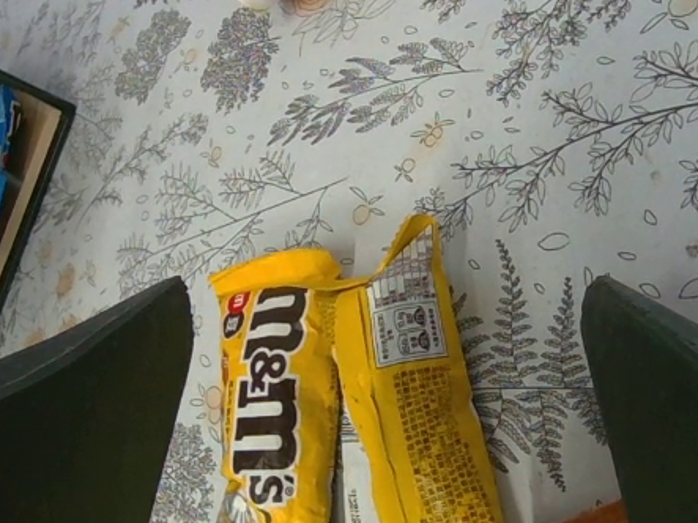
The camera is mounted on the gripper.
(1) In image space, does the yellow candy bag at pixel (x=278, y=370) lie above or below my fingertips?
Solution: below
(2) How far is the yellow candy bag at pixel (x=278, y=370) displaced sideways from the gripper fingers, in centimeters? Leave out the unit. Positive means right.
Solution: -3.9
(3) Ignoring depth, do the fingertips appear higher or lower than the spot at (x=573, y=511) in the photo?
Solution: higher
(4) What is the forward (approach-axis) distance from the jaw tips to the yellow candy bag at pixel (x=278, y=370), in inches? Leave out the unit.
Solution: 1.2
